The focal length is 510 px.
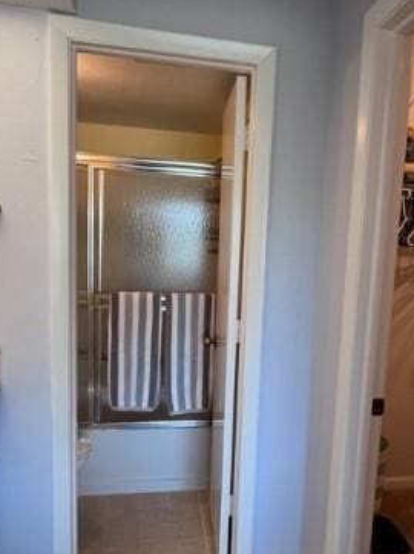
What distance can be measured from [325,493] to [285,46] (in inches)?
62.4

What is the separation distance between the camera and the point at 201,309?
3008 millimetres

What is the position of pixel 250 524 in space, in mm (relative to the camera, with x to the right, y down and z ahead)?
(180, 987, 1943)

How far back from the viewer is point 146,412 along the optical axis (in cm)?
298

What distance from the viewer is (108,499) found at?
2.83 meters

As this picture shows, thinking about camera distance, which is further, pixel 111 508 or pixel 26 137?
pixel 111 508

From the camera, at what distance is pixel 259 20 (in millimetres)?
1819

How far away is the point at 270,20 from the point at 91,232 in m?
1.65

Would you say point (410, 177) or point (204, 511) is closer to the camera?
point (410, 177)

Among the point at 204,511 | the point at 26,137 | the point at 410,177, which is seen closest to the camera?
the point at 26,137

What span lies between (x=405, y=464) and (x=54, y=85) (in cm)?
266

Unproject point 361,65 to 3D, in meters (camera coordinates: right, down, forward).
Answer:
(0.48, -0.64, 1.55)

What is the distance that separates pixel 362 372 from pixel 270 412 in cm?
52

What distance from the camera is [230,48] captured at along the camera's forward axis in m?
1.80

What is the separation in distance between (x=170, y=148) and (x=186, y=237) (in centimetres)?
89

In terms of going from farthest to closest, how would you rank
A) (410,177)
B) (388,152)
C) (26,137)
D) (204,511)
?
1. (204,511)
2. (410,177)
3. (26,137)
4. (388,152)

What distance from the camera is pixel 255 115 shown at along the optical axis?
1.84 m

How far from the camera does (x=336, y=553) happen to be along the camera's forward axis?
5.17 feet

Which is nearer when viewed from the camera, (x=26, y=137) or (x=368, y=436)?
(x=368, y=436)

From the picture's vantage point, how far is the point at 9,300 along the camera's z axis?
6.08 ft

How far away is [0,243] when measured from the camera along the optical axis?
1840mm

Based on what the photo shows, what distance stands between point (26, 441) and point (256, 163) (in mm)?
1293

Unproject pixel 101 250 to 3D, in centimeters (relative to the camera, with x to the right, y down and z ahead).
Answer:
(-59, -14, 307)
